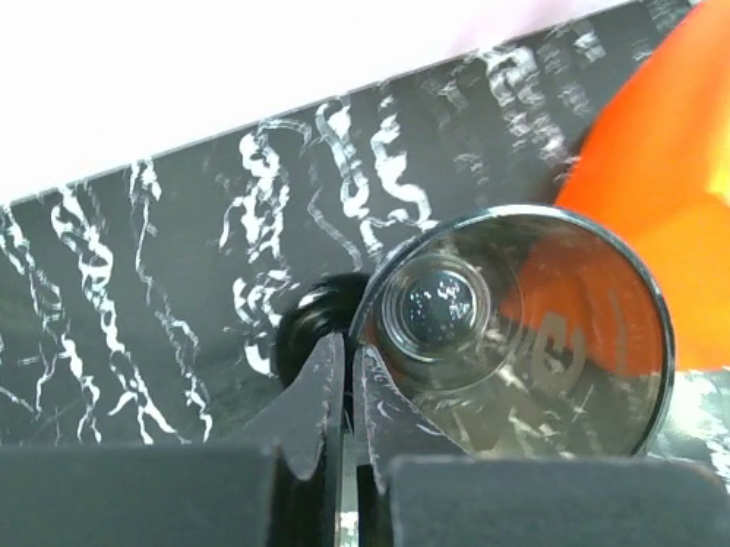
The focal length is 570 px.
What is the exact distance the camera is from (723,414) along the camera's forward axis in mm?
454

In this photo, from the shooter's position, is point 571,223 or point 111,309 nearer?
point 571,223

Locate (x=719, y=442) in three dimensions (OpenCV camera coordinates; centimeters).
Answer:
(28.2, 13.4, 44.9)

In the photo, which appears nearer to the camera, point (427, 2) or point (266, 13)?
point (266, 13)

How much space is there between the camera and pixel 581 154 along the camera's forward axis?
500 mm

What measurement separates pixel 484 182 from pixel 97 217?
12.81 inches

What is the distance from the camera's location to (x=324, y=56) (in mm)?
439

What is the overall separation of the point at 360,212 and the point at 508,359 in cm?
28.1

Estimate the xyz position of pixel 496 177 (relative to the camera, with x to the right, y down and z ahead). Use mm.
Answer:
(113, -82, 492)

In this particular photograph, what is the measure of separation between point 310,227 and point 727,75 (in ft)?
1.011

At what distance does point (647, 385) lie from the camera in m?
0.159

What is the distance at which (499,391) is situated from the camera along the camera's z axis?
21.4cm

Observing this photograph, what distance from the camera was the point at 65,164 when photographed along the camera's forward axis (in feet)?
1.455

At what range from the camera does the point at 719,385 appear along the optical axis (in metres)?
0.460

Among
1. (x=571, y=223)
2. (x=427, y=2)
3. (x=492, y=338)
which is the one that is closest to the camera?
(x=571, y=223)

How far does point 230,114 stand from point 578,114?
0.304m

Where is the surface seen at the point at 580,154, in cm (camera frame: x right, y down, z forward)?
(18.8, -10.4, 50.0)

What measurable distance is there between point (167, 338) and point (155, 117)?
0.557ft

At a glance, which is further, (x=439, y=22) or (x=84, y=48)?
(x=439, y=22)

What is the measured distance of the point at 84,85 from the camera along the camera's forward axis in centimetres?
36.6

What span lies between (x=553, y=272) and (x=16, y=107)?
0.351 meters

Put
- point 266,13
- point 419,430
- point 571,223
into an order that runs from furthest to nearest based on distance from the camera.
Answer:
point 266,13, point 571,223, point 419,430

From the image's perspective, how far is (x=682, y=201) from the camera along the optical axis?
23.7 centimetres
